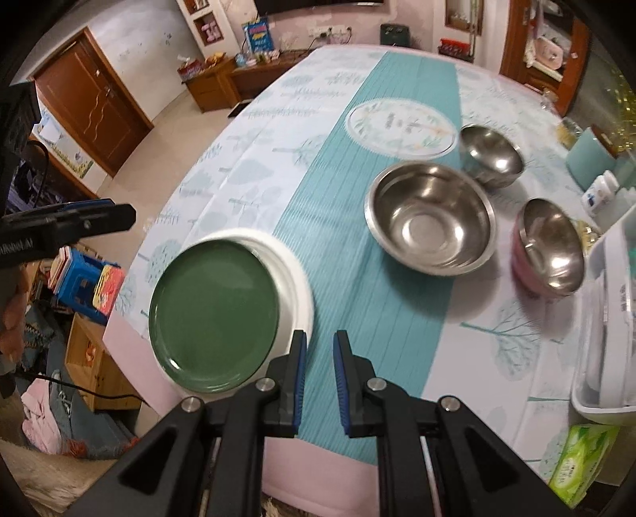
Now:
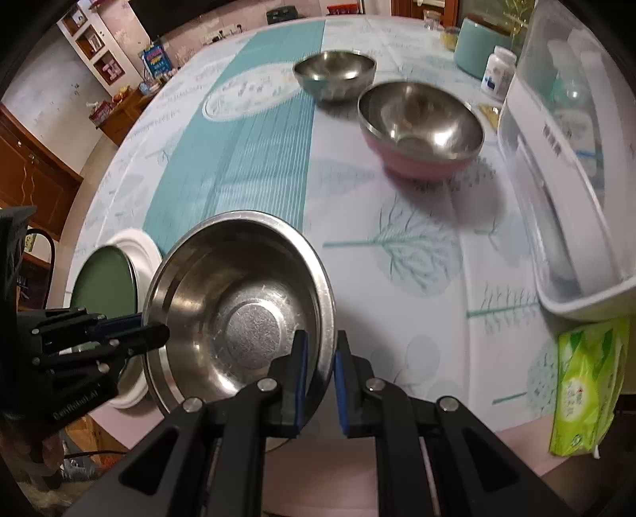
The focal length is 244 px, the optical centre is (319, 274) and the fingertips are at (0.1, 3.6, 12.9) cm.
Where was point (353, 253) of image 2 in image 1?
[478, 336]
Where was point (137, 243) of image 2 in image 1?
[276, 255]
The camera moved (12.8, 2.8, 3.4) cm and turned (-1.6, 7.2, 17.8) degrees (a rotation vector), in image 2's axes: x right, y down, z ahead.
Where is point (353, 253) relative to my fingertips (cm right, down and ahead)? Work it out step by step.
In image 1: (478, 336)
Lens distortion: too large to triangulate
Estimated depth ≈ 20.7 cm
Right of the camera = (x − centre x) × depth ÷ focal length = (353 − 319) × 20.7 ÷ 244 = 2.9 cm
Down from the camera = (y − centre y) × depth ÷ focal length = (253 − 274) × 20.7 ÷ 244 = -1.8 cm
From the fingertips = (right, down, depth) − fingertips = (2.9, -1.8, 20.7) − (0.1, 3.6, 12.9) = (2.8, -5.4, 7.8) cm
Would the fingertips close on that exact spot? no
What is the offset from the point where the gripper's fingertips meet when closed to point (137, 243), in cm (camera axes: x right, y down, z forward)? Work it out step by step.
In image 1: (276, 255)
Lens distortion: too large to triangulate
Estimated depth ≈ 23.5 cm
Right of the camera ≈ -22.1 cm
Down from the camera ≈ -3.8 cm
From the fingertips = (right, down, depth) − fingertips = (-22.1, -3.8, 23.5) − (0.1, 3.6, 12.9) = (-22.2, -7.4, 10.6) cm
Would the fingertips close on that exact spot? no
